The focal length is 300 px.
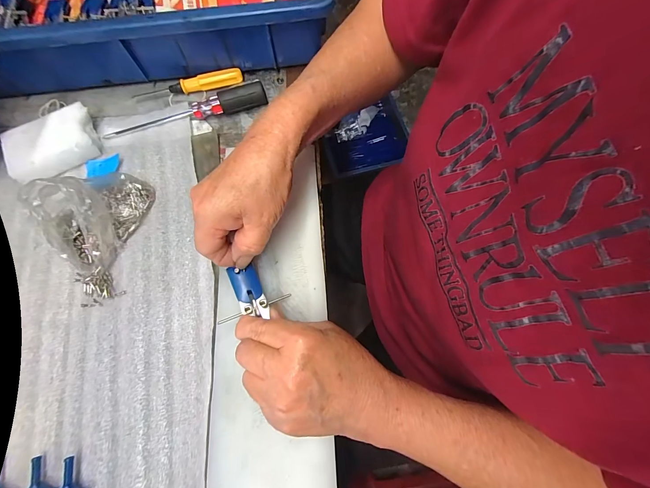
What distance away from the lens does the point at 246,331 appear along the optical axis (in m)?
0.218

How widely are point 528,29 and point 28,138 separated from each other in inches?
16.76

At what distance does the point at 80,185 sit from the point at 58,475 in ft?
0.715

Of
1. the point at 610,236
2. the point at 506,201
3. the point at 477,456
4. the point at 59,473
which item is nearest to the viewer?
the point at 610,236

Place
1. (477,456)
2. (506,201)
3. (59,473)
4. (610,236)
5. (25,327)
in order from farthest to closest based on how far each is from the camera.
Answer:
1. (25,327)
2. (59,473)
3. (477,456)
4. (506,201)
5. (610,236)

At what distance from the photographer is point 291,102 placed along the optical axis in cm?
21.6

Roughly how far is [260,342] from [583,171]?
0.199 m

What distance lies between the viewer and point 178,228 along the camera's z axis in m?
0.285

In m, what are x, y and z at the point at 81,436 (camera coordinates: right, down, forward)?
(-0.185, 0.147, 0.228)

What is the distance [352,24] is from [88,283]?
0.319 m

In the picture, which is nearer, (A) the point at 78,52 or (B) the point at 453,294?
(B) the point at 453,294

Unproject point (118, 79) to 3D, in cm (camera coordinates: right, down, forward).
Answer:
(-23.5, -18.8, 34.0)

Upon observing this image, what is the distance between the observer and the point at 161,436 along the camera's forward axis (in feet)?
0.748

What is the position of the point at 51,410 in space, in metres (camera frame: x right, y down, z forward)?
(-0.214, 0.130, 0.234)

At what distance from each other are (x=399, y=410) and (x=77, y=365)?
256 mm

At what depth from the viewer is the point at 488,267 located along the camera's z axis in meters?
0.179

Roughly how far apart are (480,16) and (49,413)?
401 mm

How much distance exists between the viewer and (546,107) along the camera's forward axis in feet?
0.459

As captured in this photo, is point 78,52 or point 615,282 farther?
point 78,52

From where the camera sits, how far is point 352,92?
246 mm

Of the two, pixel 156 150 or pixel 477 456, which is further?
pixel 156 150

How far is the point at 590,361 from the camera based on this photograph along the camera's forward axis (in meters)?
0.145

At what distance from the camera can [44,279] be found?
0.884 ft
